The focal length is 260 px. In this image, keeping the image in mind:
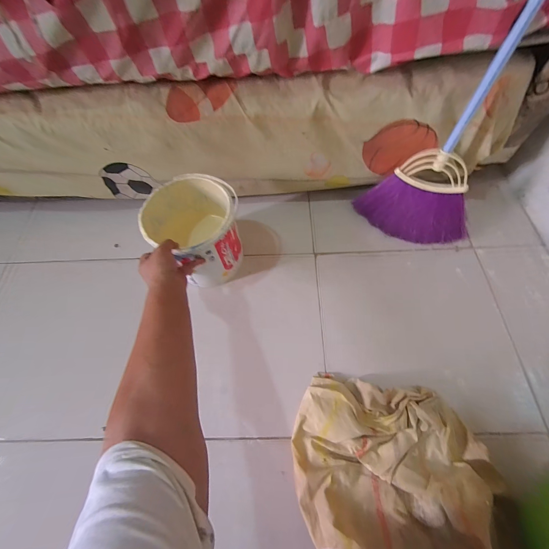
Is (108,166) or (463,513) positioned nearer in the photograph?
(463,513)

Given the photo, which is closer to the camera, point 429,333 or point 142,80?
point 142,80

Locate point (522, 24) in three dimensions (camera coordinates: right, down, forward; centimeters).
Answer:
(37.4, -37.5, 39.7)

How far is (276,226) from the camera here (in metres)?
0.729

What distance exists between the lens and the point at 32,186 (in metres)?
0.746

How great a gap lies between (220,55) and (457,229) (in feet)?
2.109

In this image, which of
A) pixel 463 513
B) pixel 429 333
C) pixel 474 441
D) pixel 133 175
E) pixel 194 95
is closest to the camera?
pixel 463 513

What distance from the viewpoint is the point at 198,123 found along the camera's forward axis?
0.564 meters

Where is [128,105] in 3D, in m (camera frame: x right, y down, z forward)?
(-0.310, -0.358, 0.559)

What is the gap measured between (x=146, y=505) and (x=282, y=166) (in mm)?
626

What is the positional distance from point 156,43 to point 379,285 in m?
0.662

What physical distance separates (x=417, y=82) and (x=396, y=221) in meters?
0.293

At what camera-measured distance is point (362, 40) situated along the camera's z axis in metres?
0.452

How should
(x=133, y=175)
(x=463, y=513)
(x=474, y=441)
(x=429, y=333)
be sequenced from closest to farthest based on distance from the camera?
(x=463, y=513), (x=474, y=441), (x=429, y=333), (x=133, y=175)

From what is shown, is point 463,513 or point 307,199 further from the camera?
point 307,199

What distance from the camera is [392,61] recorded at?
45.3 centimetres

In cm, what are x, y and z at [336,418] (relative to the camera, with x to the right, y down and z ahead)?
(11.3, 26.3, 48.4)

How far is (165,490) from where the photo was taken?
0.215 metres

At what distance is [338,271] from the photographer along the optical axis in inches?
26.43

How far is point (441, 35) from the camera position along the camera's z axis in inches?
16.46

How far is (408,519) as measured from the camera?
434 mm

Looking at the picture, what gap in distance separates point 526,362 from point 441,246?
11.80 inches

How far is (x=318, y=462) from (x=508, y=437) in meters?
0.369
